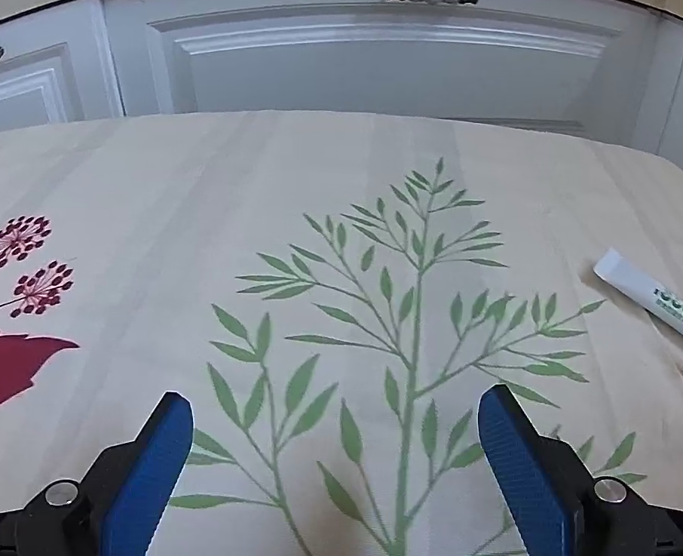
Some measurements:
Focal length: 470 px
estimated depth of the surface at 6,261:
228mm
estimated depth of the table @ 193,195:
272mm
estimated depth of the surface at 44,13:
397mm
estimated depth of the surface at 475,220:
253mm
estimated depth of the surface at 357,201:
266mm
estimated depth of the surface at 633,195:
283mm
